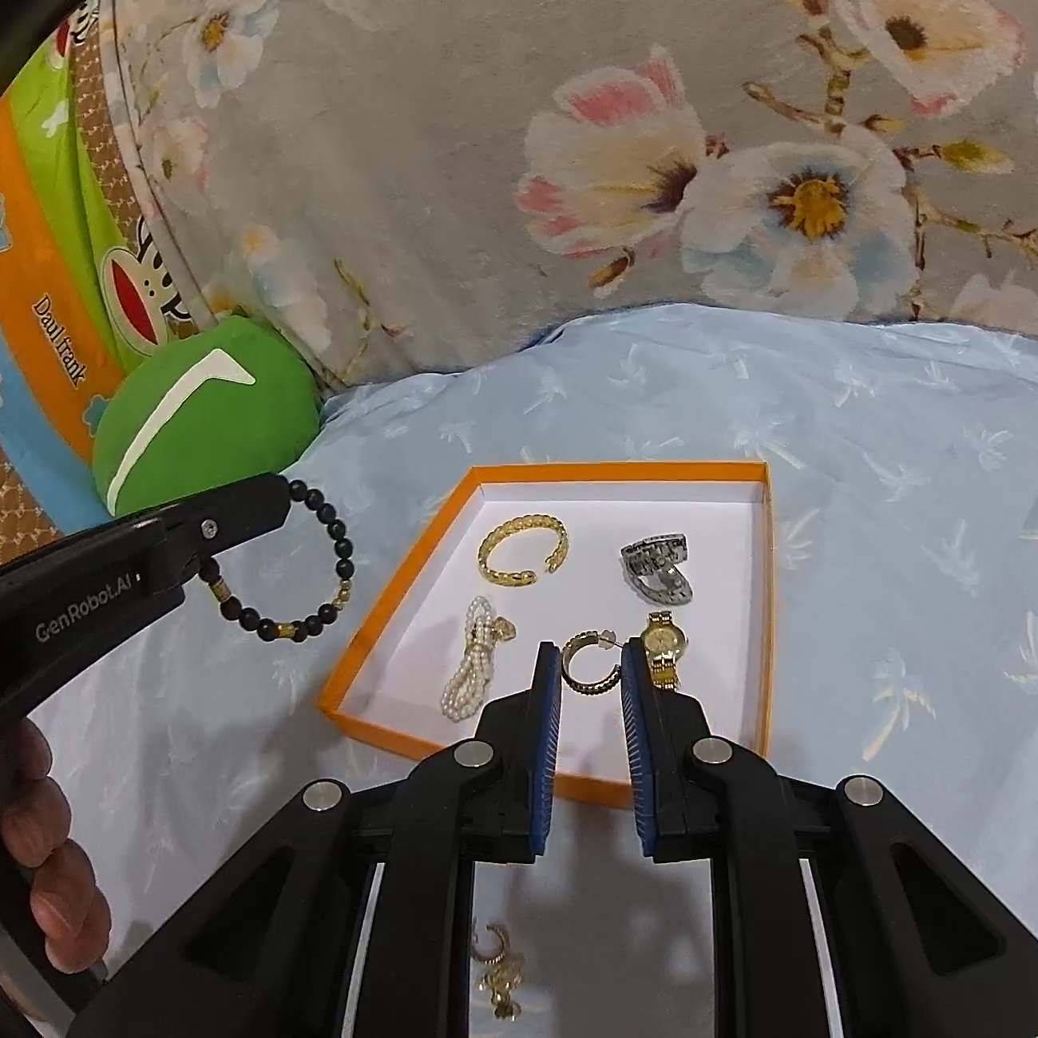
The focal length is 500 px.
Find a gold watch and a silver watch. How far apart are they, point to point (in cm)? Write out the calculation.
Gold watch: at (663, 645), depth ≈ 23.4 cm
Silver watch: at (659, 572), depth ≈ 26.9 cm
Difference in the image plane ≈ 3.3 cm
Depth difference = 26.9 − 23.4 = 3.5 cm
Straight-line distance = √(difference in the image plane² + depth difference²) = √(3.3² + 3.5²) = 4.8 cm
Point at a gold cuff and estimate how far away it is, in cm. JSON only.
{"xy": [523, 549], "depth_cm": 31.5}
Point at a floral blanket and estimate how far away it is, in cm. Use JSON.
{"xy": [667, 160], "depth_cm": 31.8}
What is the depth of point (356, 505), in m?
0.396
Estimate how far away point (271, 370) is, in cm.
51.1
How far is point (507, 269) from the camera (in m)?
0.436
